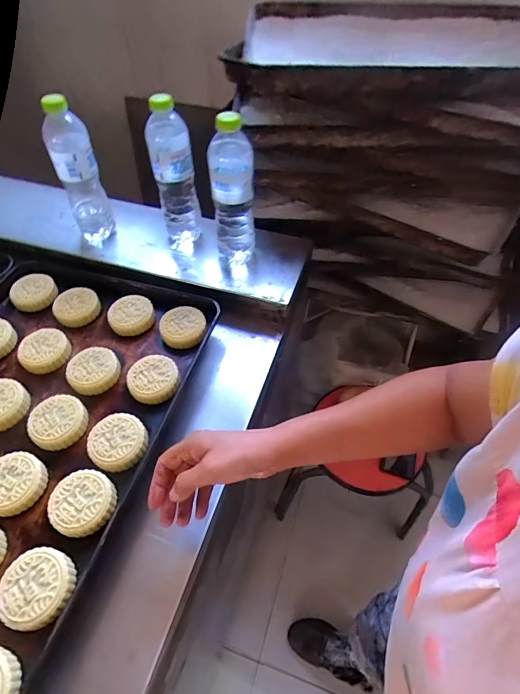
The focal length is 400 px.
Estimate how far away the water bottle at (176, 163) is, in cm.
64.2
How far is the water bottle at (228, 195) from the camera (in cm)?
59.9
